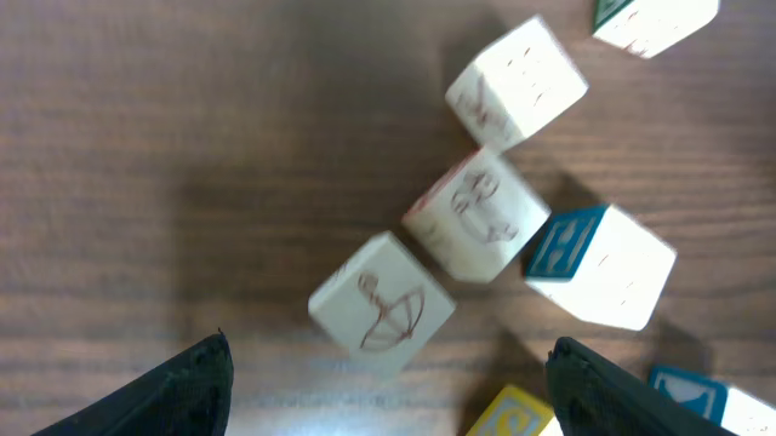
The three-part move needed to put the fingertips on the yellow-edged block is 42 mm right, 43 mm down and 16 mm forward.
